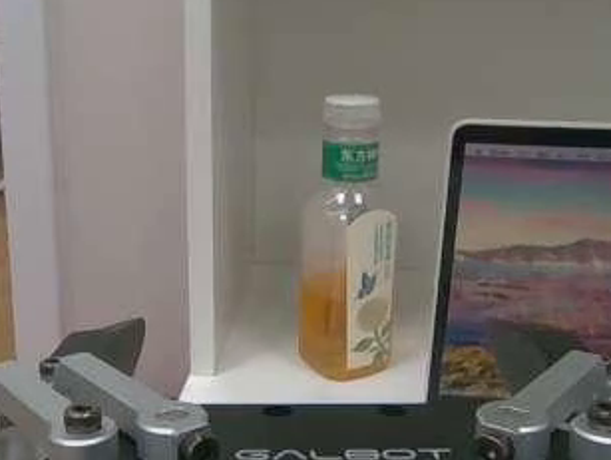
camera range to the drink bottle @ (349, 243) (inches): 21.5
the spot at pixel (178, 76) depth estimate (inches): 30.4
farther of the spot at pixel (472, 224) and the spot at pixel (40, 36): spot at pixel (40, 36)
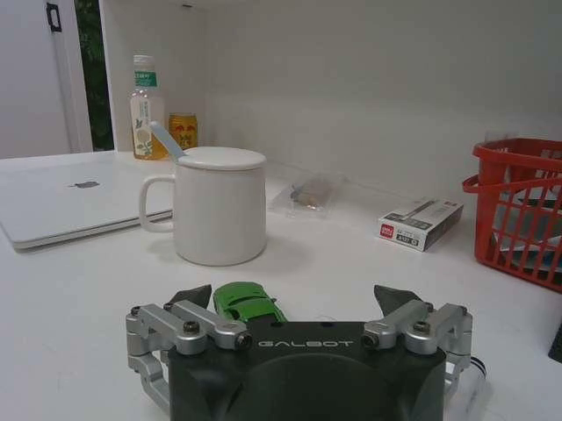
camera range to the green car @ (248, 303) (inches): 9.1
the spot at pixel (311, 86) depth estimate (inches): 25.6
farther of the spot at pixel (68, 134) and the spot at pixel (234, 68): spot at pixel (68, 134)
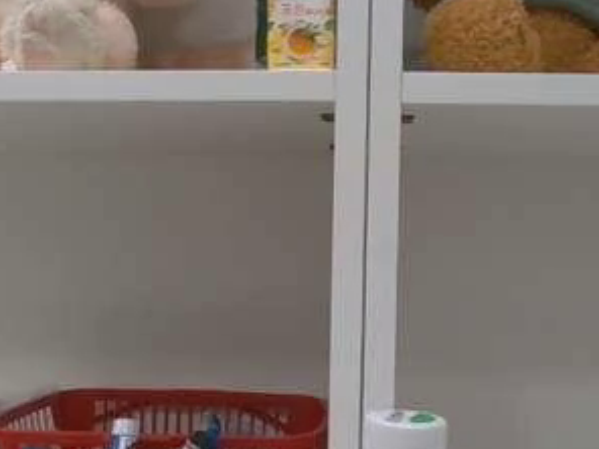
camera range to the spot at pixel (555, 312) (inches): 27.2
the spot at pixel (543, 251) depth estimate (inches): 27.3
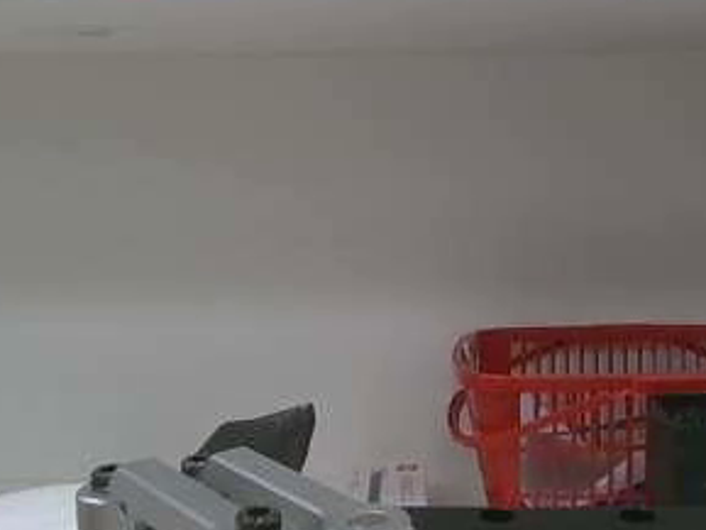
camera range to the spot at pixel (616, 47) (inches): 26.5
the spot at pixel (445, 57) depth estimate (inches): 28.3
